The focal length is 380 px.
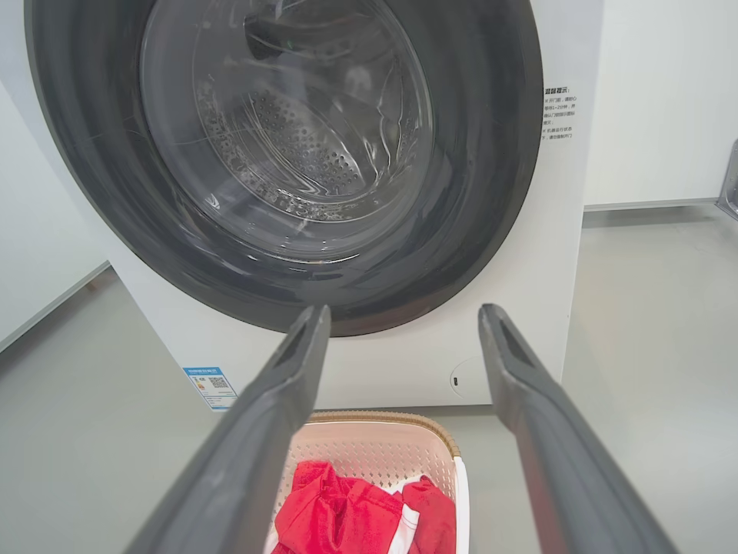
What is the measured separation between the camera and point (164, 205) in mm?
478

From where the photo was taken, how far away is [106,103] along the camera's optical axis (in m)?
0.42

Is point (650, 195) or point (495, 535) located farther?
point (650, 195)

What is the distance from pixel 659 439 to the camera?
0.44 meters

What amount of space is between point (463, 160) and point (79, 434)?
871 millimetres

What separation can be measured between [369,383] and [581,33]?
0.47 m

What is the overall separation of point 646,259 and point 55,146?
3.447 ft

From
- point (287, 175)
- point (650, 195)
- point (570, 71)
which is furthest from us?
point (650, 195)

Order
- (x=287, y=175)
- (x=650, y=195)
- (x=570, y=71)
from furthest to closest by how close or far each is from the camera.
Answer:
(x=650, y=195) → (x=287, y=175) → (x=570, y=71)

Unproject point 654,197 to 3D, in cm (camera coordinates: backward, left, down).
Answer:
(-90.9, -74.3, -21.2)

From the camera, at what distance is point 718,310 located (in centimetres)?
61.7

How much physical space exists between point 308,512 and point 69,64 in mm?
510

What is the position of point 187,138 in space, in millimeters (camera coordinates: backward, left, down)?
(-456, 197, -152)

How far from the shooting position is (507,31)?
0.31 meters

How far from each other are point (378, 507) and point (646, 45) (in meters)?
1.03

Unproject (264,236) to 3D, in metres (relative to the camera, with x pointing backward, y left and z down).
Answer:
(-0.494, 0.127, -0.049)

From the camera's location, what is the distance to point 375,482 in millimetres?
476

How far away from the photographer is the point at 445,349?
499mm

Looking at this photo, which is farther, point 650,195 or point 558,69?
point 650,195

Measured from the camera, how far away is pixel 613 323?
65.8 cm

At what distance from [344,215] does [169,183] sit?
200 mm

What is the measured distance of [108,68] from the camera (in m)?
0.40

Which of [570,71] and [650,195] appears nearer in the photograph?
[570,71]
